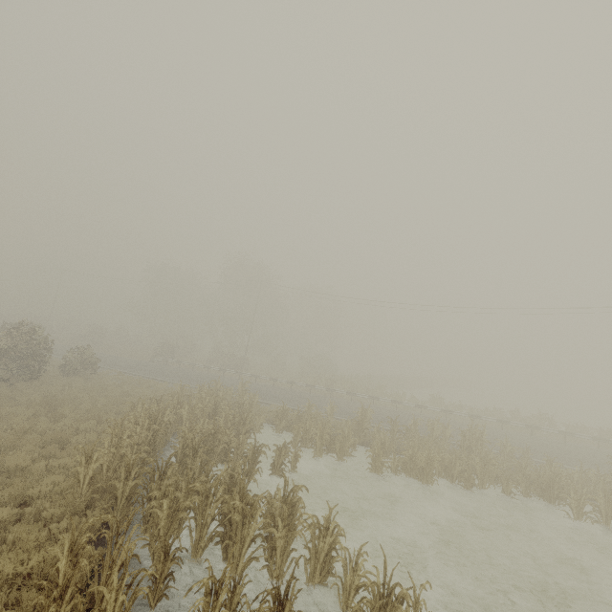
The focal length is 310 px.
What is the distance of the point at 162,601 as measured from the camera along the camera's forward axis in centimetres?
586

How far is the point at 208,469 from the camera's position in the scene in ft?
28.2

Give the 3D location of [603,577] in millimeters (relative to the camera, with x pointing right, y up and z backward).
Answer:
(8837, -8043, -9078)

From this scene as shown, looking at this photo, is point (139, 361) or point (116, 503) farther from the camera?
point (139, 361)

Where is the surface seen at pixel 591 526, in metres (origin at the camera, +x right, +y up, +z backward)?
(11.32, -8.75, -12.14)

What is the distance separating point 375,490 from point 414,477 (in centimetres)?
181

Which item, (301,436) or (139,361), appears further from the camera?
(139,361)

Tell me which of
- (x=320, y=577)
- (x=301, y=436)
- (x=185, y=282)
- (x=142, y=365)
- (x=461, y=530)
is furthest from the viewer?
(x=185, y=282)

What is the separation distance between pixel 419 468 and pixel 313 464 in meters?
4.80

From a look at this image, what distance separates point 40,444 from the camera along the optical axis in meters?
10.7

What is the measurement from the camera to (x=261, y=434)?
57.0 ft

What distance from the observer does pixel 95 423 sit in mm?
12945

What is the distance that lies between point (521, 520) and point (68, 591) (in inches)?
572

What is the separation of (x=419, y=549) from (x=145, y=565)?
755cm

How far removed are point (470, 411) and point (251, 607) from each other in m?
25.9

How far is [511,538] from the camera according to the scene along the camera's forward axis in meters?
10.5

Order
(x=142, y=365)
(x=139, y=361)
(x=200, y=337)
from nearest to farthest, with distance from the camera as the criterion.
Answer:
1. (x=142, y=365)
2. (x=139, y=361)
3. (x=200, y=337)

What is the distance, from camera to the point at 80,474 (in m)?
7.79

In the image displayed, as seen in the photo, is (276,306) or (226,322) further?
(276,306)
